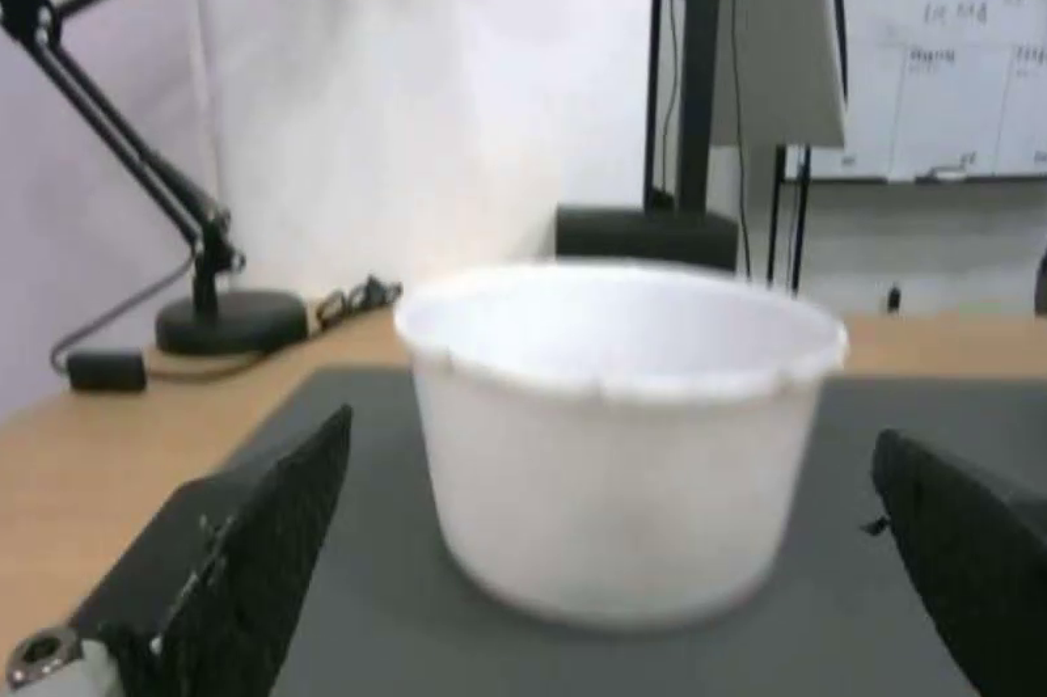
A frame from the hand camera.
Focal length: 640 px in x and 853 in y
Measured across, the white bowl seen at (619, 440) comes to 183mm.
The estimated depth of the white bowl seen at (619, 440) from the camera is 261mm.
